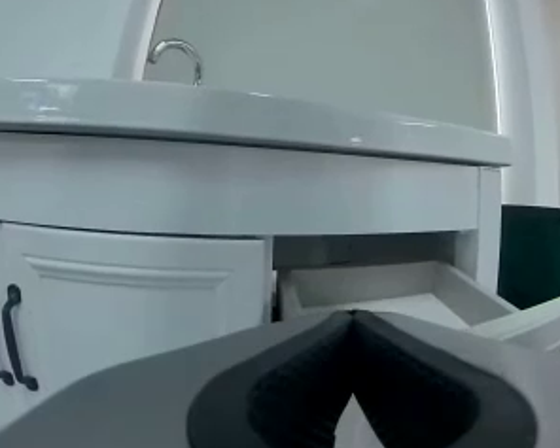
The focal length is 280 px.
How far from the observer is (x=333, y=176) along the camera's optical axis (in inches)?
11.70

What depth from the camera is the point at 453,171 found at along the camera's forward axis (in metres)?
0.316

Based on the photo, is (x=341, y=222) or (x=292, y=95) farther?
(x=292, y=95)

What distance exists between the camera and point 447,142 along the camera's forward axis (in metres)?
0.302

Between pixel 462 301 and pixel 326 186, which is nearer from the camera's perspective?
pixel 326 186

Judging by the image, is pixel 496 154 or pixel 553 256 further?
pixel 553 256

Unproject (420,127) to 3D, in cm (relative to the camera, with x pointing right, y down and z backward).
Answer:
(16.4, -11.3, -29.4)

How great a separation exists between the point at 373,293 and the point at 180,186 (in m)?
0.288

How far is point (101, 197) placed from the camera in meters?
0.270

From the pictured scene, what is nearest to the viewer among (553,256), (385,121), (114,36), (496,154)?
(385,121)

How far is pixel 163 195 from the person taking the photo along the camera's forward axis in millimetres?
278

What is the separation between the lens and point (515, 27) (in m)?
0.856

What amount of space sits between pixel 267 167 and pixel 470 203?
0.888ft

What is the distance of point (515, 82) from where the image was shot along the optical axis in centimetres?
92.4

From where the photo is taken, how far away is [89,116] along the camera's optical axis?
0.782 ft

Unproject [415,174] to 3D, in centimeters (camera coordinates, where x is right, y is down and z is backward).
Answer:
(16.0, -5.6, -31.0)

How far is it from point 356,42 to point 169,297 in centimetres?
105.3

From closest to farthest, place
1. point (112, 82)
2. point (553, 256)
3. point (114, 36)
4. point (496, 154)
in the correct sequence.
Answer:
point (112, 82) < point (496, 154) < point (553, 256) < point (114, 36)

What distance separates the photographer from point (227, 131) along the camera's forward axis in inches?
10.27

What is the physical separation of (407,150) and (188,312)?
29.4 centimetres

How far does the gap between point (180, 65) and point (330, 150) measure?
0.812 meters

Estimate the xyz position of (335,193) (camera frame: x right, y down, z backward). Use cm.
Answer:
(5.9, -3.2, -29.9)

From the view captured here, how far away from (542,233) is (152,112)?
593mm
